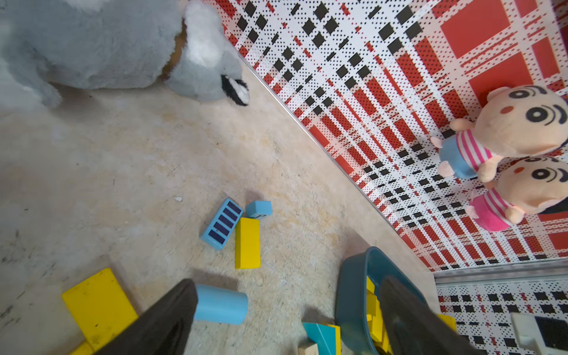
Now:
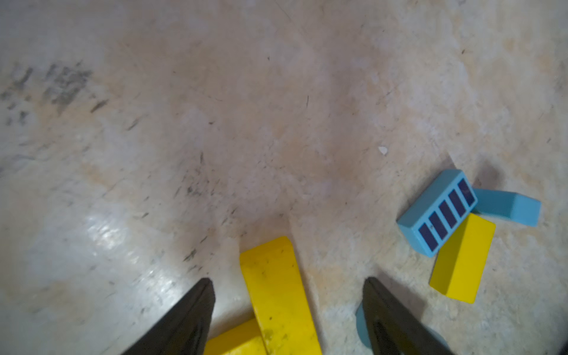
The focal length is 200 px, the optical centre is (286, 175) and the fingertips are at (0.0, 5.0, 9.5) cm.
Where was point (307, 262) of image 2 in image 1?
[131, 283]
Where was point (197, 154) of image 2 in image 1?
[12, 233]
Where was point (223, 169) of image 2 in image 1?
[39, 238]
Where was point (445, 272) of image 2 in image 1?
[238, 254]
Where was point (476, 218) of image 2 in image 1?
[245, 219]
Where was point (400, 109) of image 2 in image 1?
[185, 175]
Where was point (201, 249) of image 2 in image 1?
[18, 303]
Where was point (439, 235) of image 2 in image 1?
[224, 234]
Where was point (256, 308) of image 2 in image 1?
[81, 325]
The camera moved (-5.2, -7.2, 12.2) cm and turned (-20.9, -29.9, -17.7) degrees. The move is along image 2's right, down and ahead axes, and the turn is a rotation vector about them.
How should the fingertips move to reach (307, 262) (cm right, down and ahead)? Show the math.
In image 1: (131, 283)
Lens distortion: small
With the camera's turn undone = (131, 283) rotated by (20.9, 29.9, 17.7) degrees = (255, 165)
Disparity in y = 165 - 262 = -97 px
Pixels from centre = 165 - 175 = -10 px
Depth = (focal length · move down - pixels from centre · move ahead) / disparity = (200 · (-7.2) - (-10) · 12.2) / (-97) = (-1440 - (-122)) / (-97) = -1318 / (-97) = 13.6 cm
Right of the camera ≈ 1.4 cm
Down from the camera ≈ 5.6 cm
From the fingertips = (right, down, depth) - fingertips = (1.4, 5.6, 13.6) - (0.0, 5.0, 9.5) = (1.4, 0.6, 4.1) cm
Would the fingertips close on that exact spot? no
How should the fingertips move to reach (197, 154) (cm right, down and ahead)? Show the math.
In image 1: (12, 233)
Lens distortion: small, but non-square pixels can throw off triangulation
Depth ≈ 10.9 cm
Right of the camera = (x - centre x) · depth / focal length = (197 - 286) · 10.9 / 200 = -4.9 cm
Down from the camera = (y - centre y) · depth / focal length = (154 - 175) · 10.9 / 200 = -1.1 cm
From the fingertips = (right, down, depth) - fingertips = (-4.9, -1.1, 10.9) - (0.0, 5.0, 9.5) = (-4.9, -6.1, 1.4) cm
Would the fingertips close on that exact spot? no
